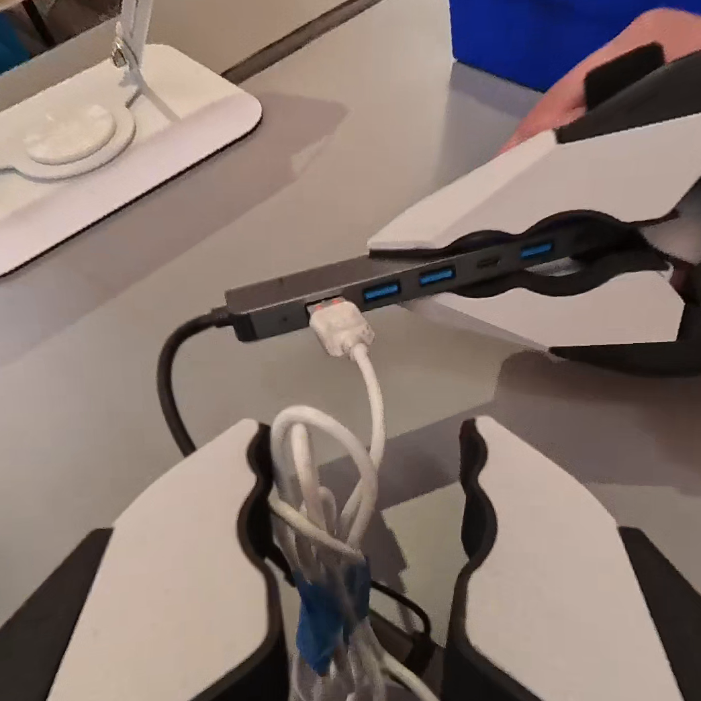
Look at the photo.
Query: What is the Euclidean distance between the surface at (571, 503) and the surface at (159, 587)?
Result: Around 70 millimeters.
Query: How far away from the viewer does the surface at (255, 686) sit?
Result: Around 62 millimeters.
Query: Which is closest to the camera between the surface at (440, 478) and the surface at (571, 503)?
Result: The surface at (571, 503).
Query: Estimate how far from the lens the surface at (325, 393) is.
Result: Around 258 millimeters.
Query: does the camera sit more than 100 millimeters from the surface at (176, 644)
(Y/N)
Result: N.
